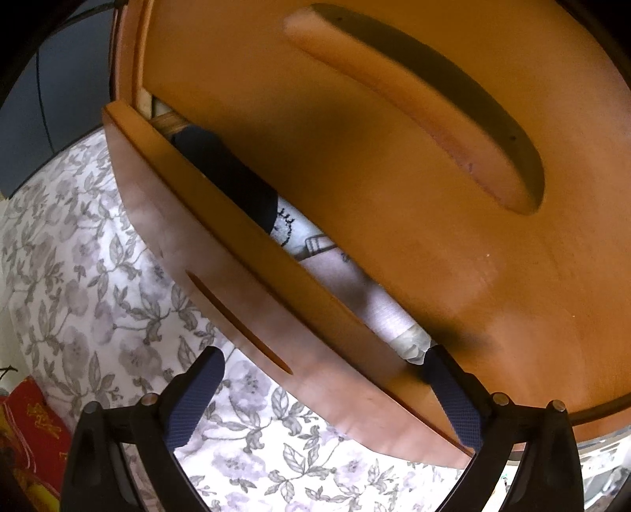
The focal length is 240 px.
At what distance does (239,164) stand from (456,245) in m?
0.105

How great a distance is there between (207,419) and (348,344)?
282 mm

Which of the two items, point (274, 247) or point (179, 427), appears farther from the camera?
point (274, 247)

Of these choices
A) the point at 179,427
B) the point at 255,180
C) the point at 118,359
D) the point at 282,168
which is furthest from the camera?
the point at 118,359

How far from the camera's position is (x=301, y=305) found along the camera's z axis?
0.318 ft

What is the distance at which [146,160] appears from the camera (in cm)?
9.1

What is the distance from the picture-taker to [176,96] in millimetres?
95

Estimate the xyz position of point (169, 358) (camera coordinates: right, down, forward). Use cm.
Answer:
(-20.7, 11.3, 27.4)

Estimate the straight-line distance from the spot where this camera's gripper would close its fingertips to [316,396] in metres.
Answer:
0.057

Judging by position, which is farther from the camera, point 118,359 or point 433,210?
point 118,359

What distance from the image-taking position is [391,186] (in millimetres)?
73

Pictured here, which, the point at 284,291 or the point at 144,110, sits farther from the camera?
the point at 144,110

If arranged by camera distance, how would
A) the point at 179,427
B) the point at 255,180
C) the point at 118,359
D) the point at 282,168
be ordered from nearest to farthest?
the point at 179,427 → the point at 282,168 → the point at 255,180 → the point at 118,359

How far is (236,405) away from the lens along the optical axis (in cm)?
28.5

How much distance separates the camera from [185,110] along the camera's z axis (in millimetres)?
99

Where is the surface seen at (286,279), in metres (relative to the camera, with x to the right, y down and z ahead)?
(-0.013, 0.001, 0.097)

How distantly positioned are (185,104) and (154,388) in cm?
32.8

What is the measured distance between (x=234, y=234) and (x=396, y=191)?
65 mm

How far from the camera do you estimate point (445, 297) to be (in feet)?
0.288

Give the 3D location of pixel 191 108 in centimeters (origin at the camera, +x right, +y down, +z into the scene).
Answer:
(-7.1, -9.4, 9.6)

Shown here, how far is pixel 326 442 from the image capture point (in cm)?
30.6

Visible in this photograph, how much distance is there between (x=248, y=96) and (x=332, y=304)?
0.095 m

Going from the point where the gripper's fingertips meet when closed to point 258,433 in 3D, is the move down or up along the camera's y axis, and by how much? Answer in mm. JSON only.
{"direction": "down", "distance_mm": 182}

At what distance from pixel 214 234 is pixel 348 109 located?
0.233 ft

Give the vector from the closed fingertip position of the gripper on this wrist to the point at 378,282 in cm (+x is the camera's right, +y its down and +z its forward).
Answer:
(2.5, -3.4, -2.4)

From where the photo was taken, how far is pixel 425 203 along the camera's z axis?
7.0cm

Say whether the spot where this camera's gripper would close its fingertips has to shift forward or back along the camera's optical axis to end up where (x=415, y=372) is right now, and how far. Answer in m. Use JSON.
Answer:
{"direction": "back", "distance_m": 0.026}
